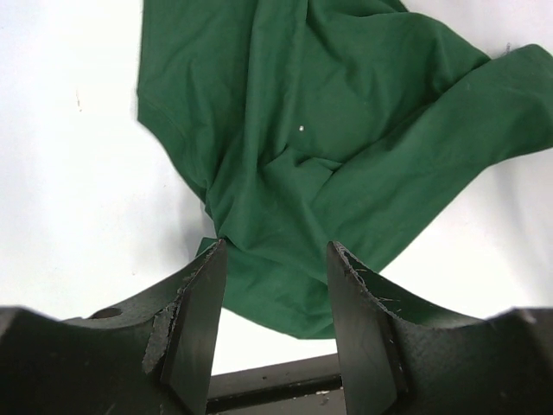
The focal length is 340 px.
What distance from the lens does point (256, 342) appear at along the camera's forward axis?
0.382 meters

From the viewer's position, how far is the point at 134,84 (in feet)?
1.155

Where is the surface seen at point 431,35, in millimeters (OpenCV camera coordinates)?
(174, -199, 382)

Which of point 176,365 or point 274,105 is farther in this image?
point 274,105

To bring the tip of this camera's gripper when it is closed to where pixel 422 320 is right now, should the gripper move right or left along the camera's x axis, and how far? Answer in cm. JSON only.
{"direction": "right", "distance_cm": 3.1}

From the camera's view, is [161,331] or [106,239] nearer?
[161,331]

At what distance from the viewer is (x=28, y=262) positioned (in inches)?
13.46

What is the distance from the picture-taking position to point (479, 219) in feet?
1.381

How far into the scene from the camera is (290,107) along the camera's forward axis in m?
0.359

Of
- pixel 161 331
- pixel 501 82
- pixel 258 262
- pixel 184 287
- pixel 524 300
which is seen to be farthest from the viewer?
pixel 524 300

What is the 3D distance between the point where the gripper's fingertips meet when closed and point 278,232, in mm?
185

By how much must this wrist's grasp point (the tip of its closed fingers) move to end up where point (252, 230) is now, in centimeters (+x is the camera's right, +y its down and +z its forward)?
(-2.4, 0.2, 17.7)

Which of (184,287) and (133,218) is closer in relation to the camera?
(184,287)

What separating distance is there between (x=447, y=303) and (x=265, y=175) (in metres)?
0.279

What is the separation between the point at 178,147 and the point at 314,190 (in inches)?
5.94

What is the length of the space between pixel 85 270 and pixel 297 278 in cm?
22.2

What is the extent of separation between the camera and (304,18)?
35.8cm

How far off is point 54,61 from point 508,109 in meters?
0.492

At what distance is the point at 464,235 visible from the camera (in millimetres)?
418

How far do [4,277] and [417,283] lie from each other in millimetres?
454

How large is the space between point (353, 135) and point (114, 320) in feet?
1.177

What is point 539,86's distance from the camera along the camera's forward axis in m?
0.381

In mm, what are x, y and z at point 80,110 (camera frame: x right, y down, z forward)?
(-205, -103, 345)

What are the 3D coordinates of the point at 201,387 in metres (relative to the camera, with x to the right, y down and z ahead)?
(-0.025, 0.056, 0.106)

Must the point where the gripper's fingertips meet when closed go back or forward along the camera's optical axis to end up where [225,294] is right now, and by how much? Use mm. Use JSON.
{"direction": "forward", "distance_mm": 171}

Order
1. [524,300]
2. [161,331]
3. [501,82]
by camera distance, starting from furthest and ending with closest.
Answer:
[524,300] → [501,82] → [161,331]

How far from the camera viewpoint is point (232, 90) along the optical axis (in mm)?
360
